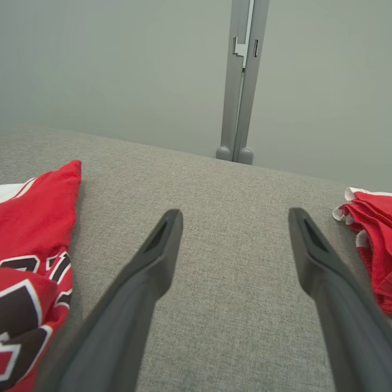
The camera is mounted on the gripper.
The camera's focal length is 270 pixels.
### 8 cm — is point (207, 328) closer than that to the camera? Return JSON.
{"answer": false}

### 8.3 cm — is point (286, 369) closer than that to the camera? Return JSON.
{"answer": false}

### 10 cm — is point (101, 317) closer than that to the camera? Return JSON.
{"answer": true}

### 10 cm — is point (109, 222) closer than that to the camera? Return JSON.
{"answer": false}

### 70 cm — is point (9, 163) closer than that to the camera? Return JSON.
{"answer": true}

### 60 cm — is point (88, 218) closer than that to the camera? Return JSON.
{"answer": true}

